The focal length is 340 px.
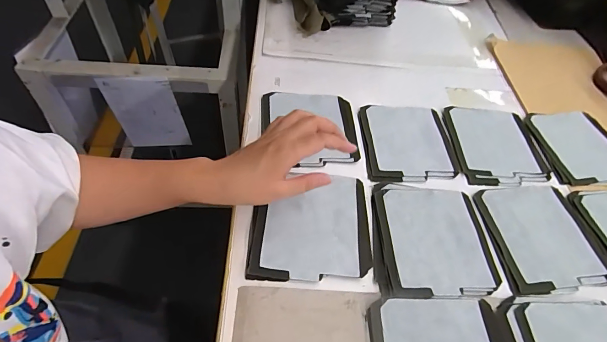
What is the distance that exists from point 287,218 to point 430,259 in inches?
6.64

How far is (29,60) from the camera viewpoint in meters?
0.681

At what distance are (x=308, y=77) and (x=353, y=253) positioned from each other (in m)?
0.309

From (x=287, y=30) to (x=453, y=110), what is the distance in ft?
1.076

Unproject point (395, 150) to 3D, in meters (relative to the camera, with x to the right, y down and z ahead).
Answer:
(0.130, -0.029, 0.482)

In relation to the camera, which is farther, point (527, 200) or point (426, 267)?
point (527, 200)

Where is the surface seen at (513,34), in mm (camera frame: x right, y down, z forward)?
(464, -301, 755)

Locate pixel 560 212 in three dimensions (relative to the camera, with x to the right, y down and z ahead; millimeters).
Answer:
(337, 54, 449)

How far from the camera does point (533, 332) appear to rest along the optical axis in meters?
0.352

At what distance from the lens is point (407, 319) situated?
0.346 m

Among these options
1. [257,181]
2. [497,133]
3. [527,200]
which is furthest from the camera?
[497,133]

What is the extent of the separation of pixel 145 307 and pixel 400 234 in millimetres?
377

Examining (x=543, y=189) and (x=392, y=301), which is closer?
(x=392, y=301)

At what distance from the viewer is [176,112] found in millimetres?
782

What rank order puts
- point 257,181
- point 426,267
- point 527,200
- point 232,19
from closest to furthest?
point 257,181
point 426,267
point 527,200
point 232,19

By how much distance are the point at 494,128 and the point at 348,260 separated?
1.098ft

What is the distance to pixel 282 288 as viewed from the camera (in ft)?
1.160

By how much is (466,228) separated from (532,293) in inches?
3.67

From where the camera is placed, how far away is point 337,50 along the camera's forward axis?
0.610 m

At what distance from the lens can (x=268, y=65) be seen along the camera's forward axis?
56.9 centimetres

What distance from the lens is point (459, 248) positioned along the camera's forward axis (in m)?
0.399

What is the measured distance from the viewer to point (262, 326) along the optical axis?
33.1 cm
